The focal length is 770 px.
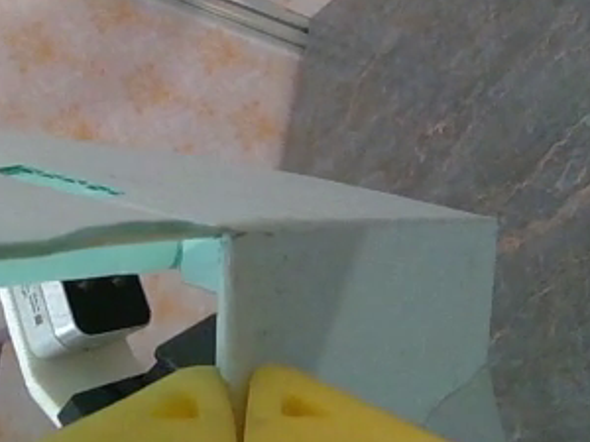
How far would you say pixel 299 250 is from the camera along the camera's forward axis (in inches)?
3.94

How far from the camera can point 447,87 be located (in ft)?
1.776

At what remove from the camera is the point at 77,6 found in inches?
30.42

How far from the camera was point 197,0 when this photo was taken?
2.672 ft

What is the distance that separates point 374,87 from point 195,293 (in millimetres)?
285

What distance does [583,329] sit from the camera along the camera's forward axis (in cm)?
37.3

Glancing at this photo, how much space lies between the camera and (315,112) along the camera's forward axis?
75.7 centimetres

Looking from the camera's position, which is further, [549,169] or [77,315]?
[549,169]

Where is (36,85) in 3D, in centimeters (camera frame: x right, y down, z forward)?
(-25.9, -13.5, 74.5)

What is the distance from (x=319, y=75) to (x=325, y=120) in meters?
0.069

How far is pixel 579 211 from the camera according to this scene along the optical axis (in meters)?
0.393

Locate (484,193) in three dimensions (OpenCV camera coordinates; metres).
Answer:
(0.113, -0.017, 0.468)

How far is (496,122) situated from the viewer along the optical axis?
1.559 ft

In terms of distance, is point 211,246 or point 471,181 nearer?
point 211,246

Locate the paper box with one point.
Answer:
(368, 281)

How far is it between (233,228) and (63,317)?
183mm

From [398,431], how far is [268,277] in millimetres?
24

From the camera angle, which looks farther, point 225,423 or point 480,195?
point 480,195
